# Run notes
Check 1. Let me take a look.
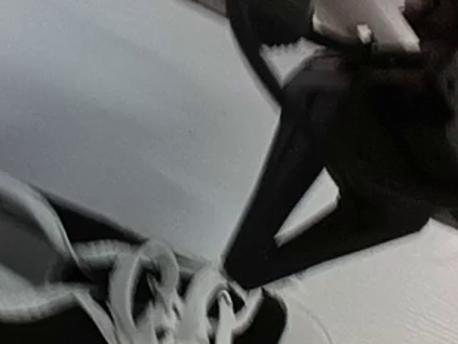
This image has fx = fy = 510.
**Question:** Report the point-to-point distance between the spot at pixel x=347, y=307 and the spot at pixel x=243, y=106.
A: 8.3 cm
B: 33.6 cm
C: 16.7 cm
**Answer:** C

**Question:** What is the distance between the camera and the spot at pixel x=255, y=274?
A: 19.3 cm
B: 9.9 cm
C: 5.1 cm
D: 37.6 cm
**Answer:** A

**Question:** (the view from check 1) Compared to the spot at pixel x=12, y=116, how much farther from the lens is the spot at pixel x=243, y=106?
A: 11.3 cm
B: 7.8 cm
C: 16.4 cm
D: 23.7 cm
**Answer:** A

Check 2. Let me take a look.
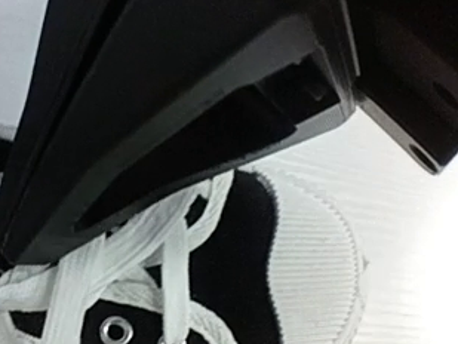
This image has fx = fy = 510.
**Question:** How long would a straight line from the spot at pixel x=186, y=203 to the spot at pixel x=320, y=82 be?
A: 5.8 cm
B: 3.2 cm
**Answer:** A

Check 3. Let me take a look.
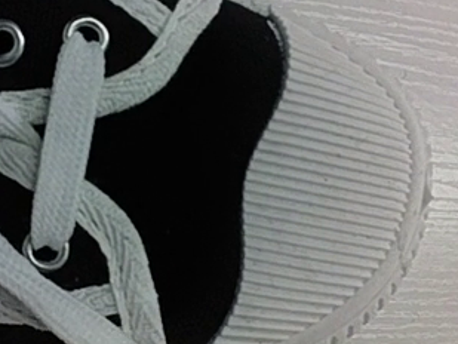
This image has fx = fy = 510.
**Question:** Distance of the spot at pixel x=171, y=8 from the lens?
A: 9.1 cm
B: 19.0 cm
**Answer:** A

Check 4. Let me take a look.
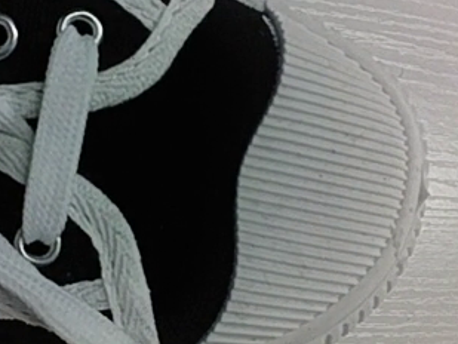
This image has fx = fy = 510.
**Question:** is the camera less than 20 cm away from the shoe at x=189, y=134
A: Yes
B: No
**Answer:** A

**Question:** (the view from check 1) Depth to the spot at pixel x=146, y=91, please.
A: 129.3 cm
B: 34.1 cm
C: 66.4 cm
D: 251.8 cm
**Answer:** B

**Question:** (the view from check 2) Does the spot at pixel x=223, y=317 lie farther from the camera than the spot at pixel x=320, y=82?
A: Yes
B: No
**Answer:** A

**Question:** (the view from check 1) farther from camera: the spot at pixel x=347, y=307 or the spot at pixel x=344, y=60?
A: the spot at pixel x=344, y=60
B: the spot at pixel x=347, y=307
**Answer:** B

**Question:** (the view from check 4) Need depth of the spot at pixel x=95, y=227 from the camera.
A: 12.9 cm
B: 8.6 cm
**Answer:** B

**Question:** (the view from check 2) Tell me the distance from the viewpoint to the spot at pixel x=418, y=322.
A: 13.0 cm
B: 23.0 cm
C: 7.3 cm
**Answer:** B

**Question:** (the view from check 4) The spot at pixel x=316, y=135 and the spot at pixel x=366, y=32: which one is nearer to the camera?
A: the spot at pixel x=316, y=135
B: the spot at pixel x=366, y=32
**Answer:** A

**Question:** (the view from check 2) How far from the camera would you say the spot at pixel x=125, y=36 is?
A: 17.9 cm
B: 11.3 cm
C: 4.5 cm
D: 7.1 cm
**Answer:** D

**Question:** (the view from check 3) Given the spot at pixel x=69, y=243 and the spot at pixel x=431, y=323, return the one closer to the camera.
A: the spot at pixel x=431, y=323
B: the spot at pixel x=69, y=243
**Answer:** B

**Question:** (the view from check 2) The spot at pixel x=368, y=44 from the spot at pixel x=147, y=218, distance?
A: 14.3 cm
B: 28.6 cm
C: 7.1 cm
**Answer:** C

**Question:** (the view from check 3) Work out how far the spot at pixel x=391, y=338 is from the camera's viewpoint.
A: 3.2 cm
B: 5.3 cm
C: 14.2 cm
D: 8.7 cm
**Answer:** C

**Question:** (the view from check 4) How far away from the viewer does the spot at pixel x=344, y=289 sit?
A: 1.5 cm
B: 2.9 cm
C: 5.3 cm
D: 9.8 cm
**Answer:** D

